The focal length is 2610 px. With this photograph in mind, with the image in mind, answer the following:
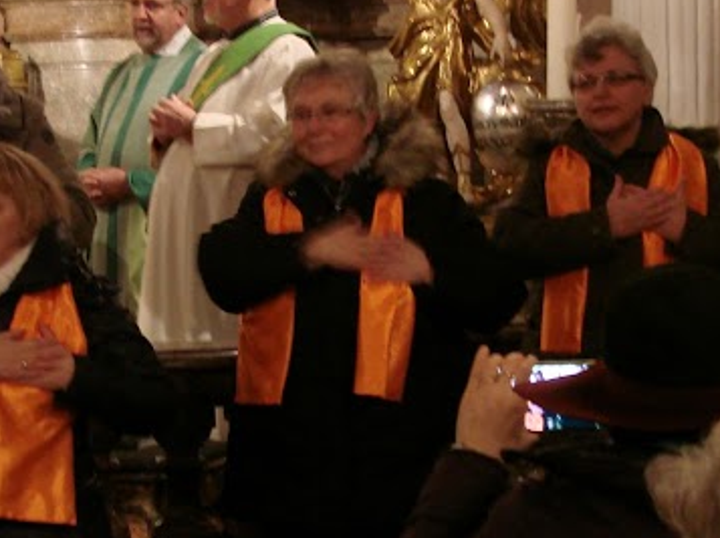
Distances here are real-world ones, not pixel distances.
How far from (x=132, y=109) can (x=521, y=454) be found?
149 inches

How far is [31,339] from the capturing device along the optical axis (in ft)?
15.0

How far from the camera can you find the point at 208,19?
20.7 feet

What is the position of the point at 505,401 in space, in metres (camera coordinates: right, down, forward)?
(0.18, 0.16, 3.21)

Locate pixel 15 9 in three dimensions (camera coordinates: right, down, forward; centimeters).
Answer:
(-130, -98, 982)

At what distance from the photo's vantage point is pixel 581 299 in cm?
512

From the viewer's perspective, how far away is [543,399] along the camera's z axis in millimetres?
3083

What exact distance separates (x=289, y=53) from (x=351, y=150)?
1.29 meters

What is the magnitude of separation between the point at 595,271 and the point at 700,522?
2.69 metres

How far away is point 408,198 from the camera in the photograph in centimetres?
491

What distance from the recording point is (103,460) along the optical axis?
5.26m

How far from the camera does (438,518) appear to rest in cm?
318

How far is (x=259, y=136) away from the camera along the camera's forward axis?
6.13 m

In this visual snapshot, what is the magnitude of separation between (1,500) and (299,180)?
84 centimetres

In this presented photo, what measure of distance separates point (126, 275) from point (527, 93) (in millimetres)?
1973

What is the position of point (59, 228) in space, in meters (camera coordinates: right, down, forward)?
(-0.54, -0.07, 4.69)

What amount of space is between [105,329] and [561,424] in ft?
4.92

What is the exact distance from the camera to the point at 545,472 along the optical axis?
301 cm
